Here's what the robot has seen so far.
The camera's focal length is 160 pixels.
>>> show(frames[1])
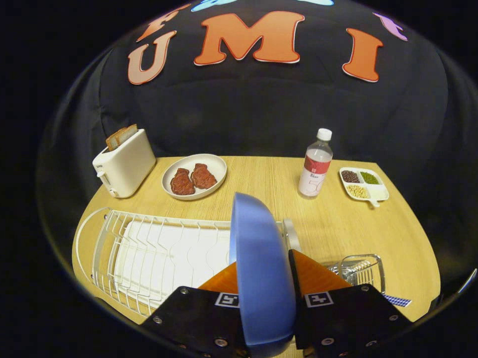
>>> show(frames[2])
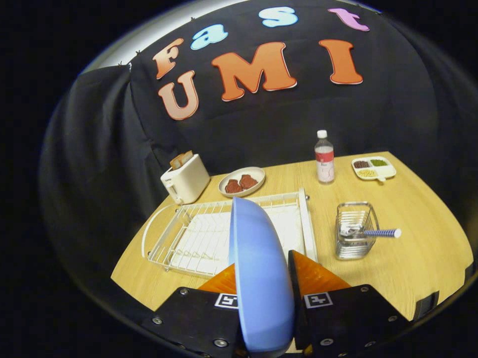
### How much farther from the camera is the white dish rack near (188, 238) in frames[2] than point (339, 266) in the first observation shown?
0.309 meters.

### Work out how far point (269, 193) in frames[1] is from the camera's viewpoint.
0.394 meters.

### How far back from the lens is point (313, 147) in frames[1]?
0.296 meters.

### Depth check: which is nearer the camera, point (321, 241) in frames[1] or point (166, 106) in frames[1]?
Point (321, 241) in frames[1].

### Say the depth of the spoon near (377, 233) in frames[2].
0.156 meters.

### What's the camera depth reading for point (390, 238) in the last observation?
0.210 meters.

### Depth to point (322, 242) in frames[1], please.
0.271 meters.

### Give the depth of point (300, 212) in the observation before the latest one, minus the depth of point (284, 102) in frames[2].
-0.256 meters.

